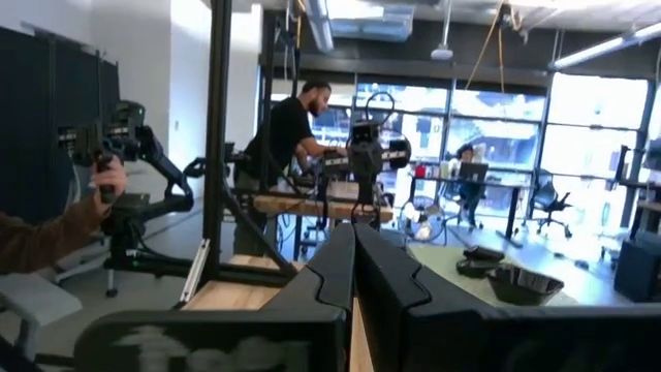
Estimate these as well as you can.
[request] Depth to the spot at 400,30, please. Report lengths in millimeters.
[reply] Somewhere near 4470 millimeters.
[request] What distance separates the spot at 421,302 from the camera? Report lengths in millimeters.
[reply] It's roughly 59 millimeters from the lens.
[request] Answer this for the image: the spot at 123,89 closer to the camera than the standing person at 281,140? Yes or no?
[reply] no
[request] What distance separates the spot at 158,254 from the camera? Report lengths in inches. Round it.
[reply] 36 inches or so.
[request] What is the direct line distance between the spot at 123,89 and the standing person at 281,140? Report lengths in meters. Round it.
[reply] Roughly 2.59 meters in a straight line.
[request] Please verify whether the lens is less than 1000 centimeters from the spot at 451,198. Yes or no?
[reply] yes
